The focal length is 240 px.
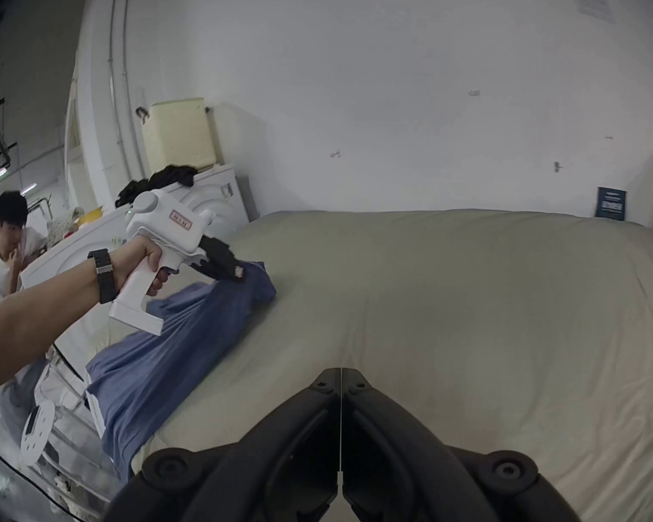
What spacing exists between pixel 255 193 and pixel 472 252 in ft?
4.209

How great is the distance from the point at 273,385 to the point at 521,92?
3.816 ft

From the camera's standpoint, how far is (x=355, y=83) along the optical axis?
2.835 ft

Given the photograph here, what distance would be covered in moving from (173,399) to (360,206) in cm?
105.6

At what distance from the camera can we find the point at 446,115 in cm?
75.8

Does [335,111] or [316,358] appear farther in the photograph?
[335,111]

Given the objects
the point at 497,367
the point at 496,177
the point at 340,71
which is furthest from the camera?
the point at 340,71

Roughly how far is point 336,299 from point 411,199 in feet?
2.309

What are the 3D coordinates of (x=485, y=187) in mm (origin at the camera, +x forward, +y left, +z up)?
(809, -632, 302)

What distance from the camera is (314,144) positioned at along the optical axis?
110.7cm

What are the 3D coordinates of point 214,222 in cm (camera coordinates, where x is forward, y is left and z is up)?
(119.1, 59.2, 20.1)

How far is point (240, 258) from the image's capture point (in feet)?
2.735

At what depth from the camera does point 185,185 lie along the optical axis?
1.015 meters

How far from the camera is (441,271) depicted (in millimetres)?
502

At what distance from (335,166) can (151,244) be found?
97.4cm

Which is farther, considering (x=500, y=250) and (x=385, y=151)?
(x=385, y=151)

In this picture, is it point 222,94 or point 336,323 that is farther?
point 222,94

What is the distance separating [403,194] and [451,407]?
36.46 inches

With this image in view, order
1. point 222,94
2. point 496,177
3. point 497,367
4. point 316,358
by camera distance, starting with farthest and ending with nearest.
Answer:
point 222,94, point 496,177, point 316,358, point 497,367

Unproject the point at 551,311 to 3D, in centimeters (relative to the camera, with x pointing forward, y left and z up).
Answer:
(30.2, -40.0, -8.9)

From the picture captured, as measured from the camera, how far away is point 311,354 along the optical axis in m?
0.383

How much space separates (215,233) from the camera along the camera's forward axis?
119.6cm

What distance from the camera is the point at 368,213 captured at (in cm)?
99.7
